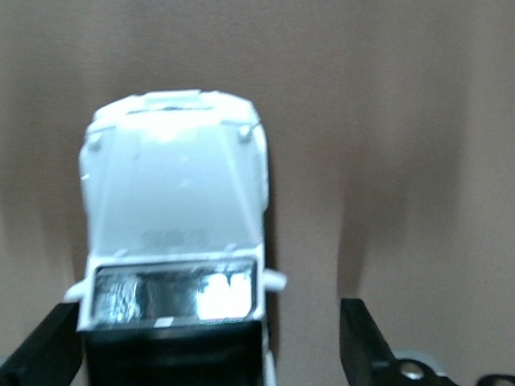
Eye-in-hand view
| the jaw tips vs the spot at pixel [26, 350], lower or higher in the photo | higher |
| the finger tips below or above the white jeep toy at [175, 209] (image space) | below |
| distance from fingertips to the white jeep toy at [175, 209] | 5.8 centimetres |
